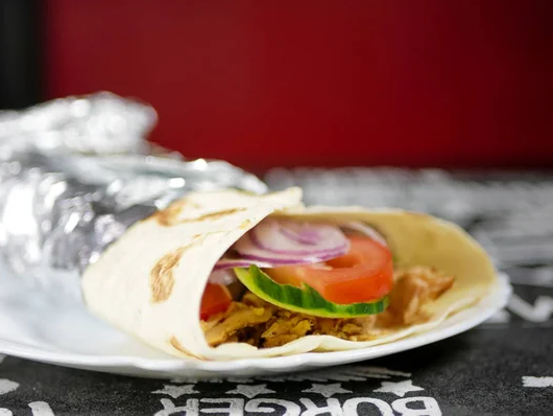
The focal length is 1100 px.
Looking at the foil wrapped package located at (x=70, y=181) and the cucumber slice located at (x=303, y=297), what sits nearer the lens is the cucumber slice.
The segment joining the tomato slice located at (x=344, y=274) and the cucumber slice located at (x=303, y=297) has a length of 21 millimeters.
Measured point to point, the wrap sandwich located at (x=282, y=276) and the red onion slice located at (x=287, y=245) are 14 millimeters apart.
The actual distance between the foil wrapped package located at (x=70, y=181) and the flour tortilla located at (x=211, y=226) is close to 96 millimeters.
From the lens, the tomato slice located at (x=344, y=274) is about 395 millimeters away.
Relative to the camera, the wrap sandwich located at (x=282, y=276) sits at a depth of 399 millimeters.
